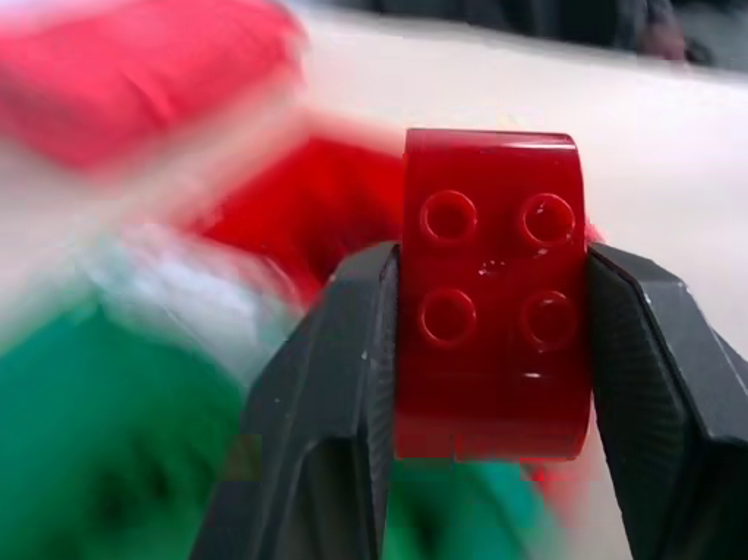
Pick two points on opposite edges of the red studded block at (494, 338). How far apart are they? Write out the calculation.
Physical span ≈ 5.5 cm
Endpoints: (492, 456), (499, 131)
Span in the image = √((499 − 492)² + (456 − 131)²) = 325 px
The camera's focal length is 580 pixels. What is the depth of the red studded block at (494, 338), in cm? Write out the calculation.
Depth = focal length × physical span ÷ span in the image = 580 × 5.5 ÷ 325 = 9.8 cm
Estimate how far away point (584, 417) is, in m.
0.09
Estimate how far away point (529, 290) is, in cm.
9.3
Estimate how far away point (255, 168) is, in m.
0.28
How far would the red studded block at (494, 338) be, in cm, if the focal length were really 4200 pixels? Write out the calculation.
Depth = focal length × physical span ÷ span in the image = 4200 × 5.5 ÷ 325 = 71.1 cm
